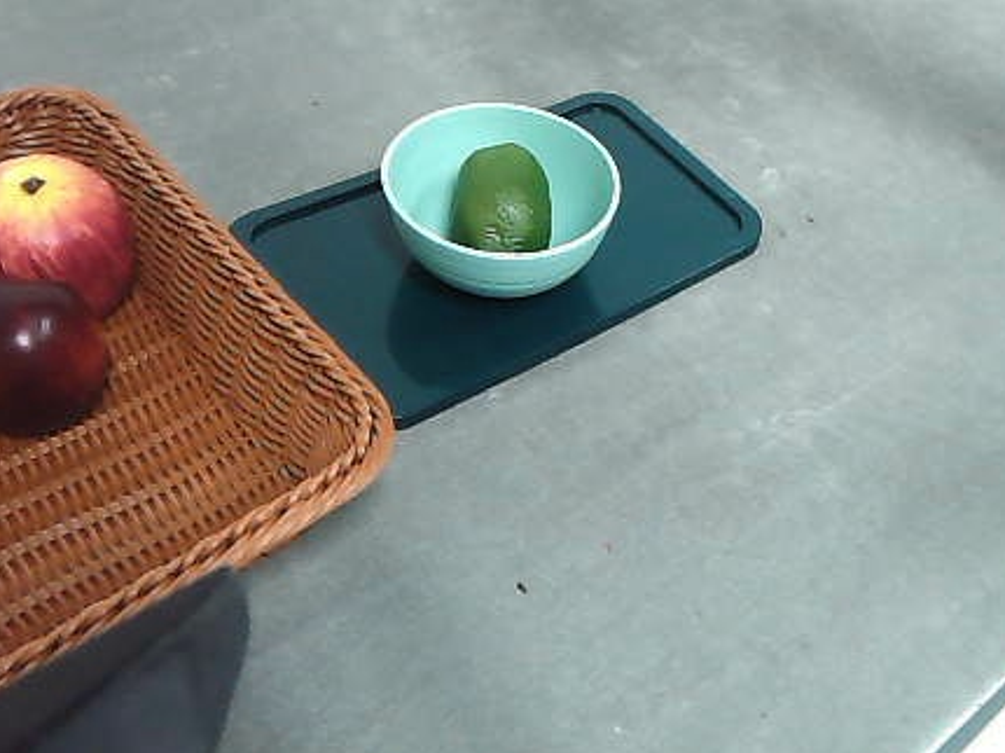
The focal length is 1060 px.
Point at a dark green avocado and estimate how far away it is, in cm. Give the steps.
Location: (498, 197)
Edge pixels: (454, 197), (550, 197)
Size in the image = 550 − 454 = 96 px
Actual size ≈ 4.9 cm
Distance = focal length × actual size / size in the image = 1060 × 4.9 / 96 = 54.1 cm
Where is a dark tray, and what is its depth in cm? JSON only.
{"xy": [671, 216], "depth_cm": 61.8}
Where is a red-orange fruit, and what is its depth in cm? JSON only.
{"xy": [47, 225], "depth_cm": 45.3}
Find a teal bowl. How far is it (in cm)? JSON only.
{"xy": [412, 160], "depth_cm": 54.6}
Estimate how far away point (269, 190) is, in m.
0.592
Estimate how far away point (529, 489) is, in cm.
48.4
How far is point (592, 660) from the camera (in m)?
0.434
